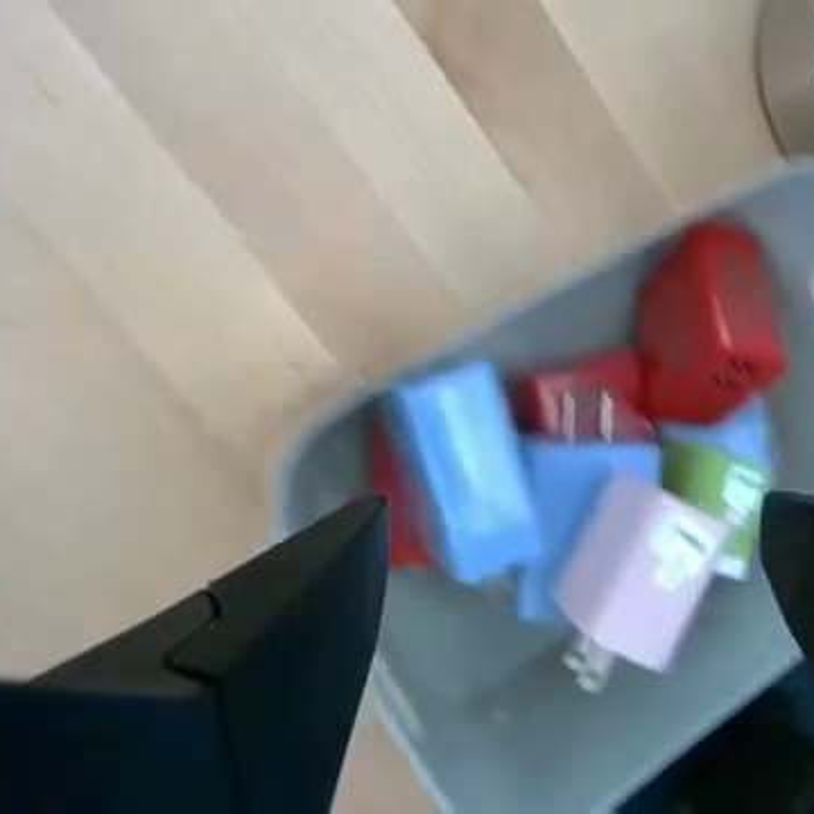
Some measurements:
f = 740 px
Query: Can you tell me the distance from the gripper's fingers to the red block at (711, 347)?
Result: 0.141 m
Query: Does the end effector need a leftward or rightward shift to align with the blue block at (444, 410)?
Result: left
Query: What forward advance puts the fingertips level with the blue block at (444, 410)?
Result: 0.094 m
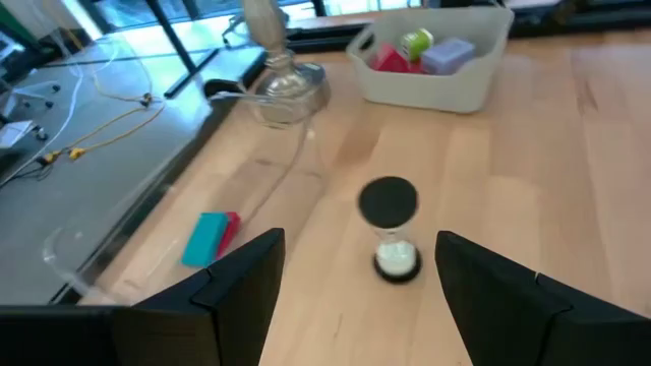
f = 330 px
Query: Can you tell me the distance from the gripper's fingers to the black lid?
Result: 0.146 m
